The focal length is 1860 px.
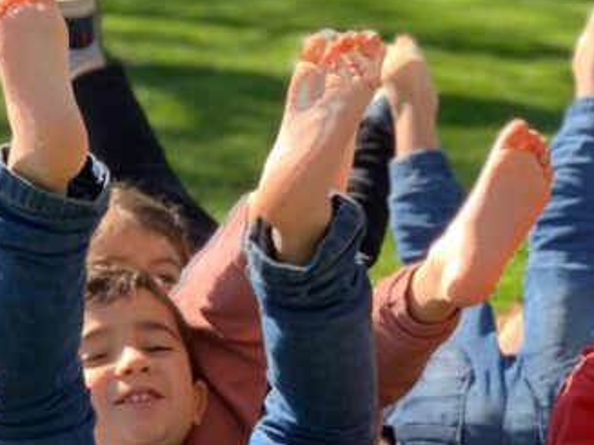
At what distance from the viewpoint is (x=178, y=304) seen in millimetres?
3393

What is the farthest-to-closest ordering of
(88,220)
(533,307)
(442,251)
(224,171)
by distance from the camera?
1. (224,171)
2. (533,307)
3. (442,251)
4. (88,220)

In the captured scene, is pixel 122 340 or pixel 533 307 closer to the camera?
pixel 122 340

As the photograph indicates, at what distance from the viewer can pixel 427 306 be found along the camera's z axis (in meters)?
2.96

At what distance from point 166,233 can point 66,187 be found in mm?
1262

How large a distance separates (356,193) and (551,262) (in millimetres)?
766

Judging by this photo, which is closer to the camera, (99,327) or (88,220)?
(88,220)

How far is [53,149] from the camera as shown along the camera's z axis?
243 centimetres

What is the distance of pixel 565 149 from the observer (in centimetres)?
411

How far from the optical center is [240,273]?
3.28m

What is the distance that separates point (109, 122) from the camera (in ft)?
14.6

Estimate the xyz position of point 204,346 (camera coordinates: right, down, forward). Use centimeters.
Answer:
(-17, 22, 335)

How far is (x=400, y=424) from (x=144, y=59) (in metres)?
5.50

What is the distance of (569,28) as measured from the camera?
403 inches

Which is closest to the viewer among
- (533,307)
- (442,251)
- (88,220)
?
(88,220)

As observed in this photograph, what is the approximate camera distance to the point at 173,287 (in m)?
3.58

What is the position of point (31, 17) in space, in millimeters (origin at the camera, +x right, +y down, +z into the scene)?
(-366, -283, 2577)

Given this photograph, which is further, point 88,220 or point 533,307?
point 533,307

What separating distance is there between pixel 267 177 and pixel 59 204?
0.28 meters

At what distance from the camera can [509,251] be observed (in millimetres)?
2826

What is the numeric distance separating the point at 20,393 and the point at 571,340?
1690mm

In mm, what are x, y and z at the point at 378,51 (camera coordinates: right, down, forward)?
(117, -245, 2677)

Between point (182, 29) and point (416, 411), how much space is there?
6.43 m
